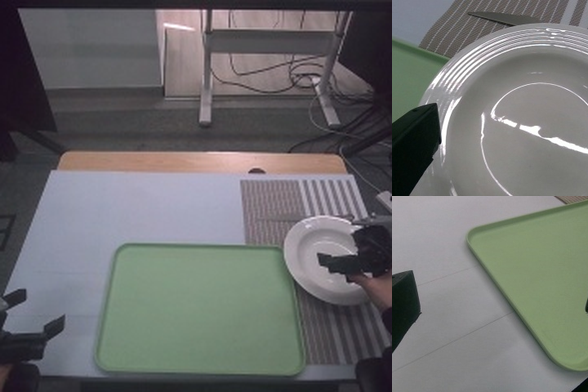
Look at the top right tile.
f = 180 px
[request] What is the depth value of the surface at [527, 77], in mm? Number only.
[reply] 176
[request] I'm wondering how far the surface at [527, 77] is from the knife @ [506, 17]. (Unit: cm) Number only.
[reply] 10.4
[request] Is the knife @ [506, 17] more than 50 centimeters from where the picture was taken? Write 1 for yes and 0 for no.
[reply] 0
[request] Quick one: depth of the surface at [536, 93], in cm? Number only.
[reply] 17.1
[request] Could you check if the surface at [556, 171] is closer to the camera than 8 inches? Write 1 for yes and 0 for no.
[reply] 1
